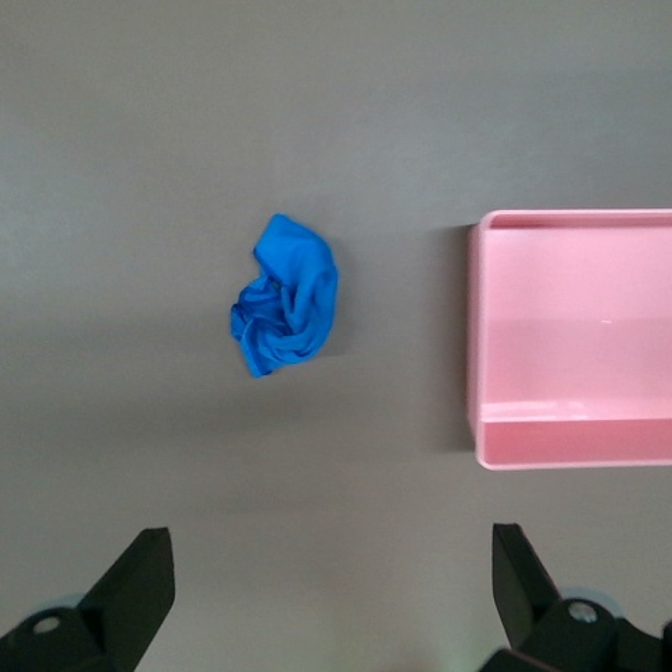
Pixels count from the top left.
Find how much the cloth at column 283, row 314 is above or below the end effector axis, per the wrist camera.
(A) 4 cm up
(B) 4 cm down
Answer: (A) 4 cm up
Sideways, where's the cloth compared to the fingertips?
(A) 7 cm right
(B) 7 cm left
Answer: (B) 7 cm left
How far ahead along the tool axis is the cloth from the TCP?
(A) 21 cm
(B) 41 cm
Answer: (B) 41 cm
